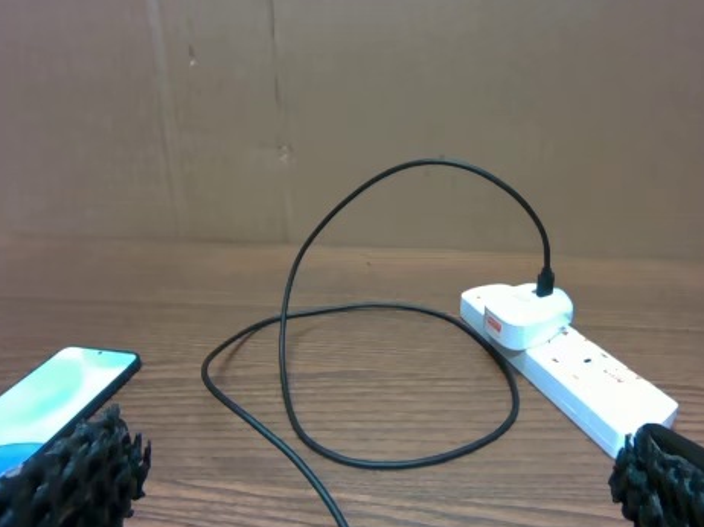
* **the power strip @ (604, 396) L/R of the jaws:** right
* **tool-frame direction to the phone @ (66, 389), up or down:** down
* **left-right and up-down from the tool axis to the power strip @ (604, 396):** 0.145 m right, 0.153 m down
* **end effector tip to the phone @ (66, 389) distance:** 0.377 m
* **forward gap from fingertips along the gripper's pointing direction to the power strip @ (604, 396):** 0.202 m
